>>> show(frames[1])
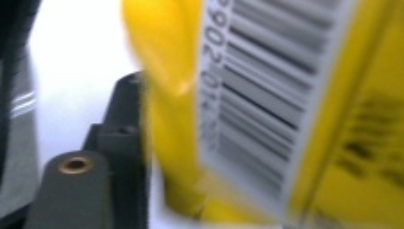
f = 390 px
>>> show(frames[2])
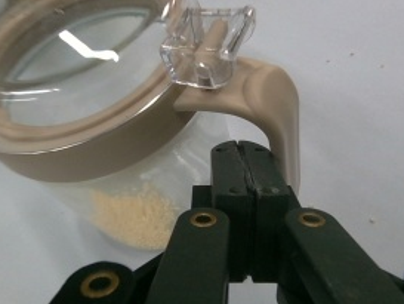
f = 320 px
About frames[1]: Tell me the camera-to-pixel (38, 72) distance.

0.309 m.

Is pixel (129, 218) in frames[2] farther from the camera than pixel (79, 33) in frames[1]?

No.

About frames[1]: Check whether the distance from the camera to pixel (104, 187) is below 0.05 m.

No.

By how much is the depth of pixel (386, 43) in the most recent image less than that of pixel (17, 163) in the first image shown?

0.867 m.

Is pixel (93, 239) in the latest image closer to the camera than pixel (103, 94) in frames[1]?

Yes.

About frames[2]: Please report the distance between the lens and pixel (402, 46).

0.191 m.

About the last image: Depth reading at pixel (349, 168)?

0.157 m.

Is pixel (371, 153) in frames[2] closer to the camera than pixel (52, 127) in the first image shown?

Yes.

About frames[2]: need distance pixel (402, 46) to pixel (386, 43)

0.009 m.

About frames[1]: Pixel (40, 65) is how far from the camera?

0.314 m.

